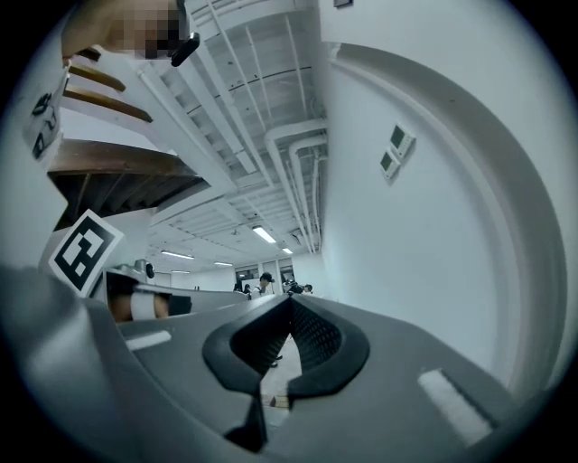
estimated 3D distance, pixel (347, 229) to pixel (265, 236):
209.3 cm
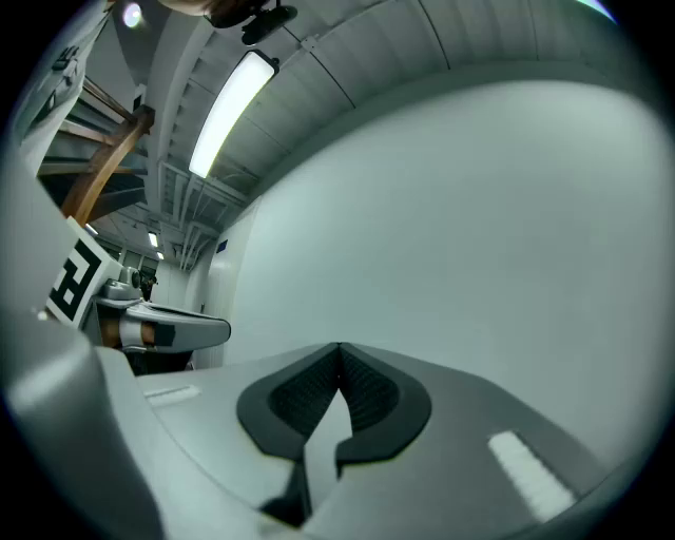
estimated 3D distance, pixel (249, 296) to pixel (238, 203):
139.3 cm
